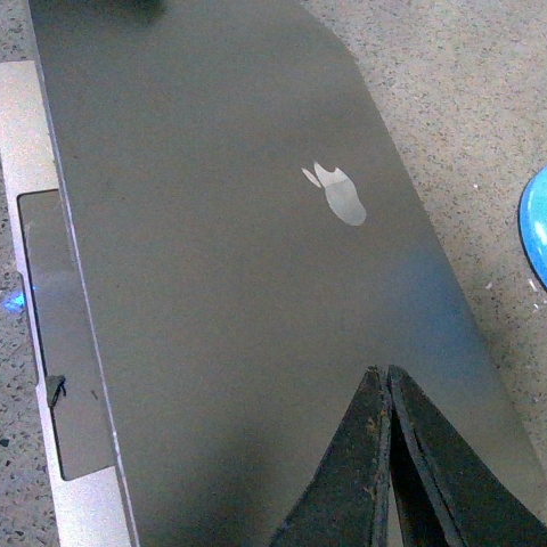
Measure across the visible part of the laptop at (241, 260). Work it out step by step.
Real span ≈ 21.6 cm
Edges: (25, 292), (434, 233)
Span in the image = √((434 - 25)² + (292 - 233)²) = 413 px
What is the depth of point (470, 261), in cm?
29.1
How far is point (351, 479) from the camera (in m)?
0.066
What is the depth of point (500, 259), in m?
0.298
